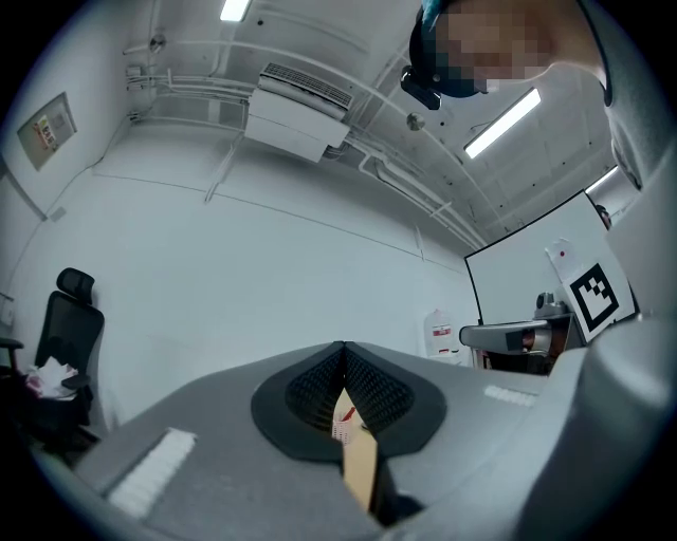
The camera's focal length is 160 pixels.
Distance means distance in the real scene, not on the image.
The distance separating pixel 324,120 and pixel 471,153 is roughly 1.6 m.
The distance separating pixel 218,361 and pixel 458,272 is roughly 3.6 m.
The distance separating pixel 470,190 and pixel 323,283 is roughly 3.5 m.
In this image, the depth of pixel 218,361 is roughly 0.7 m.
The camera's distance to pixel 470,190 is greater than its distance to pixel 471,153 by 1.3 m.
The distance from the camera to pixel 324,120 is 1.1 m.
